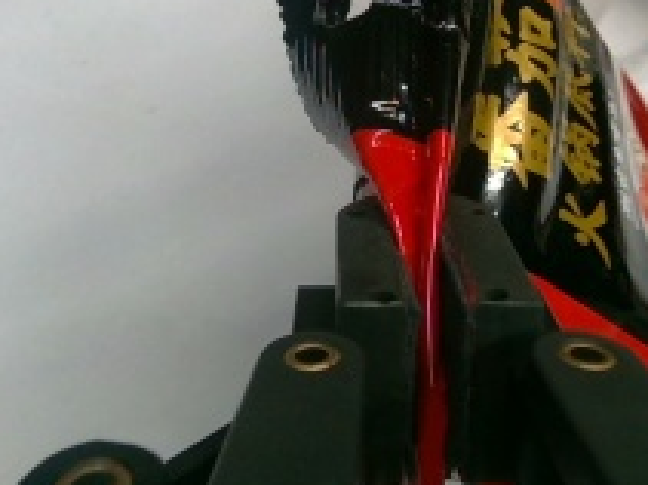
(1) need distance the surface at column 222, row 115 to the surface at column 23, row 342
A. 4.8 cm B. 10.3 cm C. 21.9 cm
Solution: B. 10.3 cm
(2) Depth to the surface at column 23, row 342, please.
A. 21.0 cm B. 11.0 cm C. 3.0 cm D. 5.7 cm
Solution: A. 21.0 cm
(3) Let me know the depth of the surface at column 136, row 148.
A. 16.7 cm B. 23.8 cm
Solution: B. 23.8 cm
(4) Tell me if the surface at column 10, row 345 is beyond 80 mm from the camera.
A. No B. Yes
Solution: B. Yes
